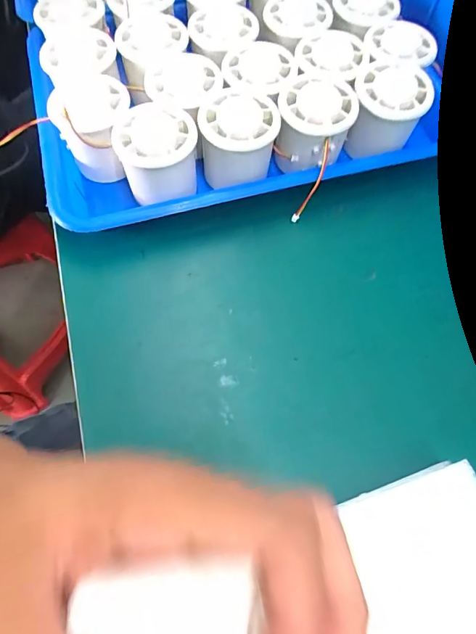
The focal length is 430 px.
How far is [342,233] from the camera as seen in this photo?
0.33 m

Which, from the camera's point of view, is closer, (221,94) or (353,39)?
(221,94)

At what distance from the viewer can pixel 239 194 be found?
0.31 metres

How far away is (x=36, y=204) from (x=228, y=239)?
0.34 meters

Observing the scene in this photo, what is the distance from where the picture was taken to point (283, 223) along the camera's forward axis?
326 mm

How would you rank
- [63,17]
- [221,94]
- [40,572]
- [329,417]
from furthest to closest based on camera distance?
[63,17] → [221,94] → [329,417] → [40,572]

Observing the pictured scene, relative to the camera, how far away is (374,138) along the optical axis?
33.7 centimetres

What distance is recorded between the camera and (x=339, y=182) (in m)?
0.35

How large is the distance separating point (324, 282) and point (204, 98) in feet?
0.52

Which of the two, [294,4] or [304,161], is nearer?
[304,161]

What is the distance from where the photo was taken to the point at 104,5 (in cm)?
36.0

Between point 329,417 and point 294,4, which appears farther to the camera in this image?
point 294,4

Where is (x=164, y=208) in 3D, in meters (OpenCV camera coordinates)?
(-0.052, -0.076, 0.300)

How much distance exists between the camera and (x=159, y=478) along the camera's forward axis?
136mm

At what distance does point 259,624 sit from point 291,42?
0.38 metres

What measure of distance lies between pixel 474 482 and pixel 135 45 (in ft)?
1.23

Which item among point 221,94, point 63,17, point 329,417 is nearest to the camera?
point 329,417

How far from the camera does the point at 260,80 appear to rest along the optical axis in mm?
314

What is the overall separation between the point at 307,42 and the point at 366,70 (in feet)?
0.18

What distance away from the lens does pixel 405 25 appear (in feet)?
1.14

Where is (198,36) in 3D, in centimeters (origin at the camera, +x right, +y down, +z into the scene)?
(-3.2, -22.4, 34.1)

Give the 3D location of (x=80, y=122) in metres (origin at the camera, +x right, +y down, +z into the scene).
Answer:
(-0.108, -0.134, 0.293)

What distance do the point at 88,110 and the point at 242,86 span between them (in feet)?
0.36
